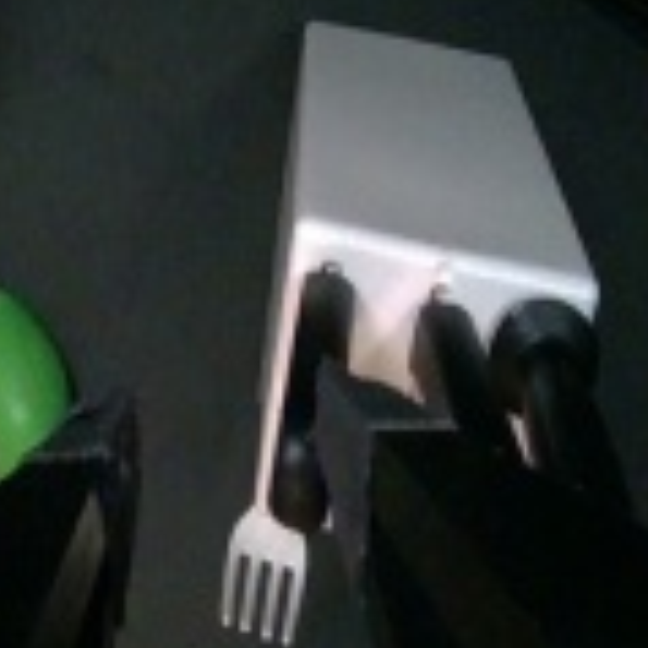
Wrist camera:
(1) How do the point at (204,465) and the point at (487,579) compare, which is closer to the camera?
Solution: the point at (487,579)
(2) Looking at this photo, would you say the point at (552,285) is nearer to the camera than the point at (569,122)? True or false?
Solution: true
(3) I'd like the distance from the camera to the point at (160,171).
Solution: 34.0 cm
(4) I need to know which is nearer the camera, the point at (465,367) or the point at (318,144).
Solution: the point at (465,367)
